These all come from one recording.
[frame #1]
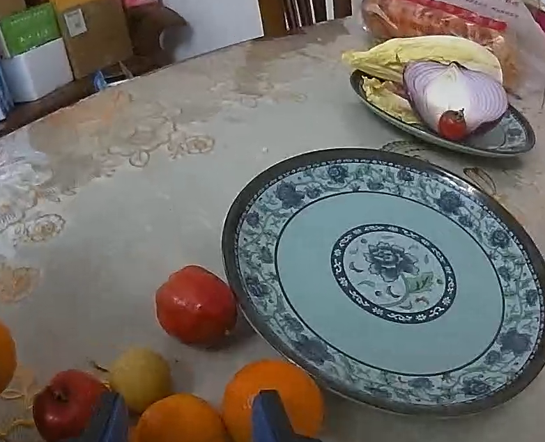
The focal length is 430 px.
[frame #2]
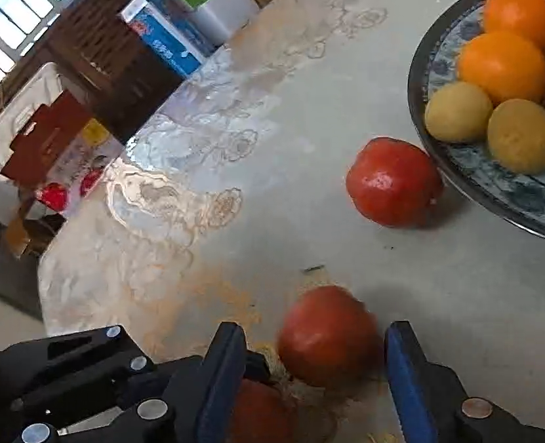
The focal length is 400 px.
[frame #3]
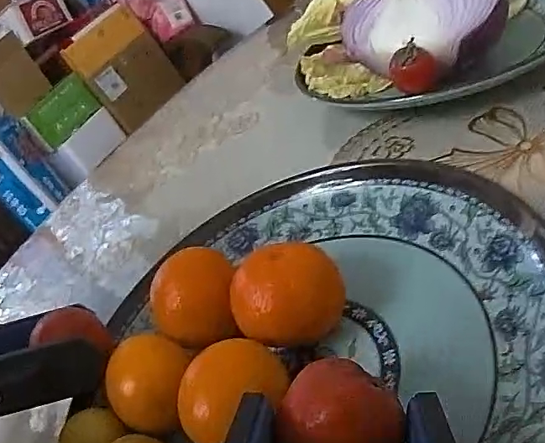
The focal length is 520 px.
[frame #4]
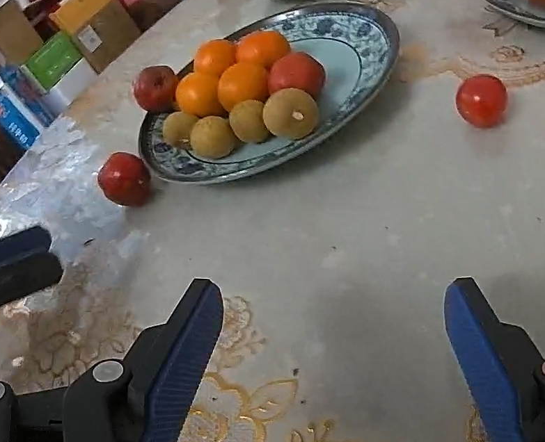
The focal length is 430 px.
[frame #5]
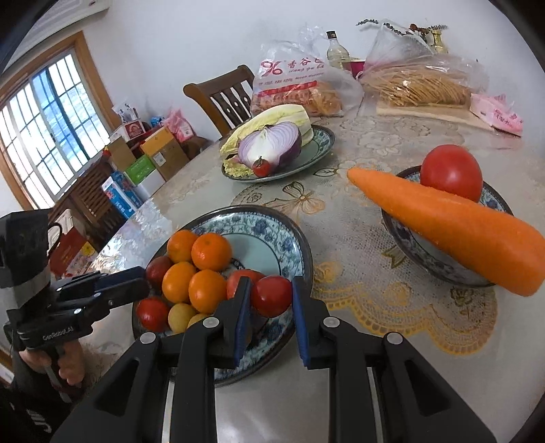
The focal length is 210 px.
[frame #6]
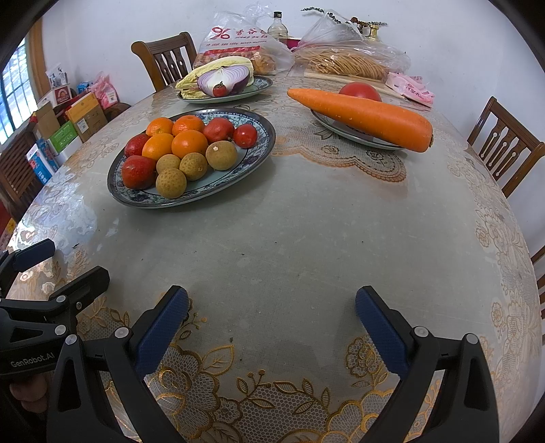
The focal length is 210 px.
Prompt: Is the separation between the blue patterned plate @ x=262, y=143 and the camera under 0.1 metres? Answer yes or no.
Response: No.

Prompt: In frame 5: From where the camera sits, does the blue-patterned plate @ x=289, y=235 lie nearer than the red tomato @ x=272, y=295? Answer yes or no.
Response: No.

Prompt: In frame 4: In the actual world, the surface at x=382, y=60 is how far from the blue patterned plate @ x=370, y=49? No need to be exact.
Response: I get 0.02 metres.

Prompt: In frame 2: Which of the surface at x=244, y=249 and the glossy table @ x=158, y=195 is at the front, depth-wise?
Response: Should be the surface at x=244, y=249.

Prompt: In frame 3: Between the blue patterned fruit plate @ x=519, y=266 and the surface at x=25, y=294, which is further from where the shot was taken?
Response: The surface at x=25, y=294, by depth.

